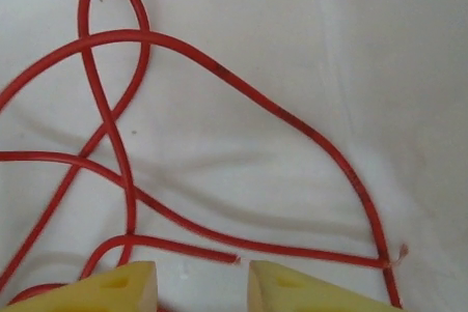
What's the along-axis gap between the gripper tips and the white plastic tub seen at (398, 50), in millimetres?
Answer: Approx. 42 mm.
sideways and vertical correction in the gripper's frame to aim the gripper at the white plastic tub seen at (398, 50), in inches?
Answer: Move the gripper 2.1 in right and 1.7 in up.
